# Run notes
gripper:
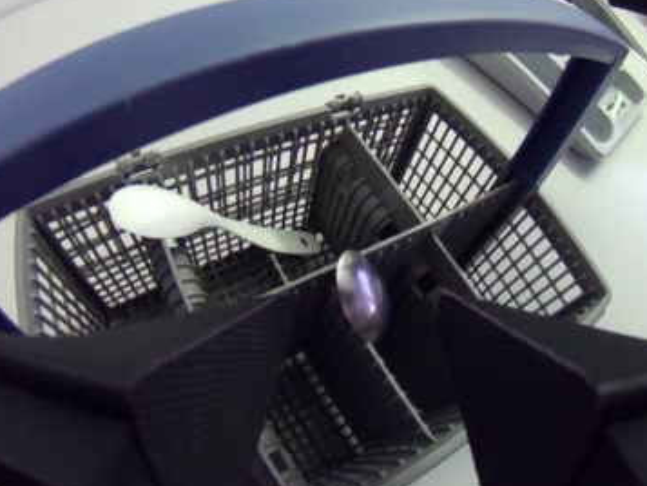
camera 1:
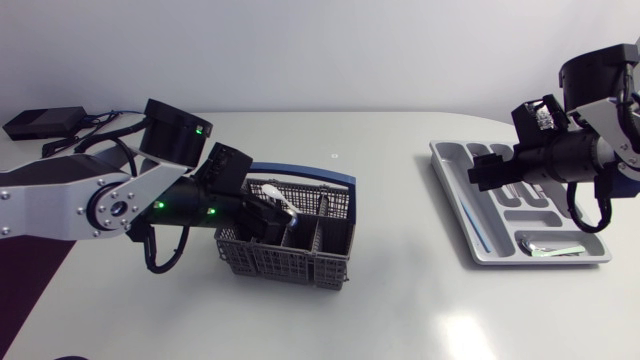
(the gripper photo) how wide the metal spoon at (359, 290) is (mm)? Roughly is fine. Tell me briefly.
The real-world width of the metal spoon at (359, 290) is close to 17mm.
